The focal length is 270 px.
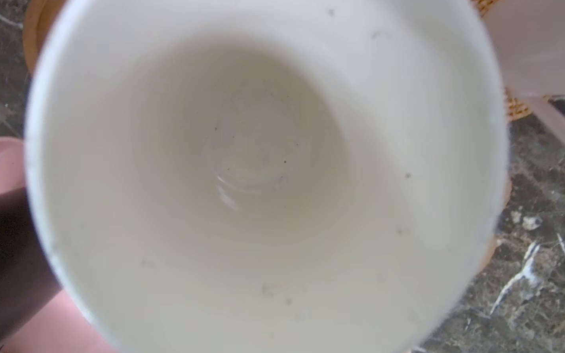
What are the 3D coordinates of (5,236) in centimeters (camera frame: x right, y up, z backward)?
(-15.6, -3.1, -13.8)

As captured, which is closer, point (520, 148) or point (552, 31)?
point (552, 31)

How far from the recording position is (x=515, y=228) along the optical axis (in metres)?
0.249

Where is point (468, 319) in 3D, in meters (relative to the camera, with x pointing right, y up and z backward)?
(0.165, -0.119, -0.261)

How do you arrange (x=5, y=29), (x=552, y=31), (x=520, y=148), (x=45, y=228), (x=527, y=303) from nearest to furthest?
(x=45, y=228), (x=552, y=31), (x=5, y=29), (x=520, y=148), (x=527, y=303)

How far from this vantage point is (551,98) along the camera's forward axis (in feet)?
0.757

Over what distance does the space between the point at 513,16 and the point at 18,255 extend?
0.314 m

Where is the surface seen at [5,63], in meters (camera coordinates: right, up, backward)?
(-0.209, 0.080, -0.179)

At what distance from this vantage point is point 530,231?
0.824ft

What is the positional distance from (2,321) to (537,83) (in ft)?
1.070

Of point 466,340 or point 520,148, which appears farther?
point 466,340

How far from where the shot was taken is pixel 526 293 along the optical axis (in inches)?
10.31

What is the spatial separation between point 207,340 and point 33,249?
164 millimetres

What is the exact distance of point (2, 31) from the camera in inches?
6.90

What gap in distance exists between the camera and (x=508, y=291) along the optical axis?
0.260 metres

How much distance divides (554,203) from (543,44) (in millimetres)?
159

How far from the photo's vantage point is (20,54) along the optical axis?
0.179 meters

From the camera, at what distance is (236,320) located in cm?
6.3

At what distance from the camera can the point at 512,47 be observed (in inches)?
6.73

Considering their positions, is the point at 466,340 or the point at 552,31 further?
the point at 466,340

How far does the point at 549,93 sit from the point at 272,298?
21.6 centimetres

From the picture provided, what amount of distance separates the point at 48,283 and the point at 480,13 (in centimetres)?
34.8

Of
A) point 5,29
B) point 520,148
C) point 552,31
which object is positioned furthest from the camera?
point 520,148
